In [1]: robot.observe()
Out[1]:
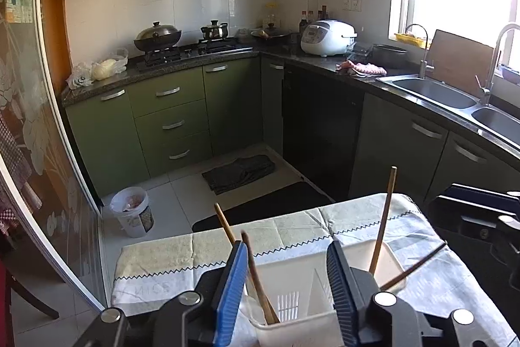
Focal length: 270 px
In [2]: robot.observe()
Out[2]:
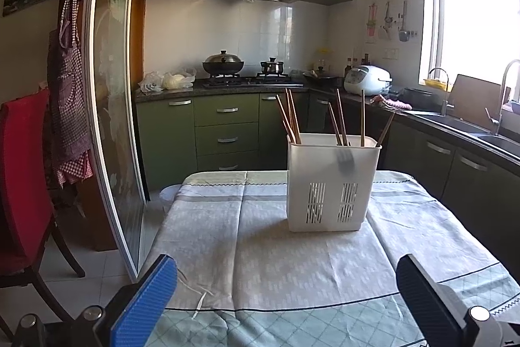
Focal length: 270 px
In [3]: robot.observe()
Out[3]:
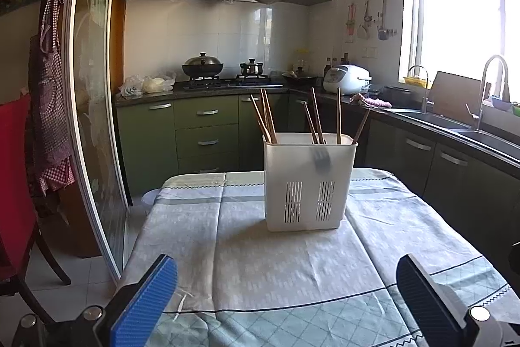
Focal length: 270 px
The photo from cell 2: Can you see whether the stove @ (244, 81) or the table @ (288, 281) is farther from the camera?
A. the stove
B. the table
A

